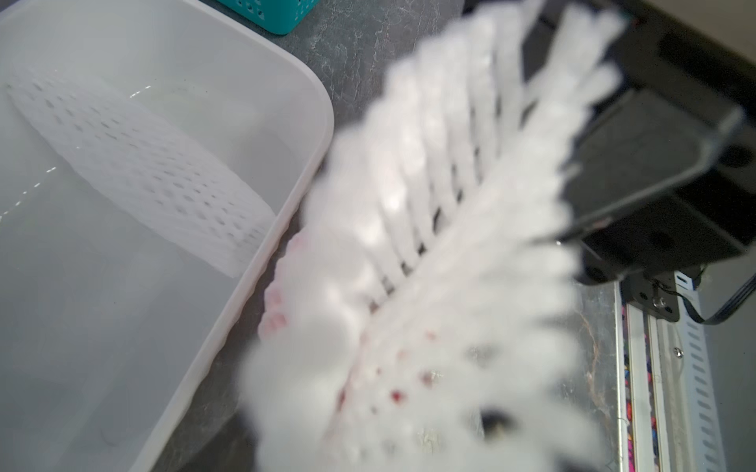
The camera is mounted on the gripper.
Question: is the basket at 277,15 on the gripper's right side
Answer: nope

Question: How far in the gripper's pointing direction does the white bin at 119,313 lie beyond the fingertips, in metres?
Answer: Around 0.056 metres forward.

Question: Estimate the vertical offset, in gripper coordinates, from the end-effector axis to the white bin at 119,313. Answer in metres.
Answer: Move 0.021 metres down.

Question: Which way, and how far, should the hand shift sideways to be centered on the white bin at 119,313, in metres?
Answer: About 0.153 metres to the left, I think.

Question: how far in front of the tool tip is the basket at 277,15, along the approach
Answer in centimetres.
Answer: 22.6 centimetres along the approach axis.

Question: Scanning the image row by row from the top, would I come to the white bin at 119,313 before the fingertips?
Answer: Yep.

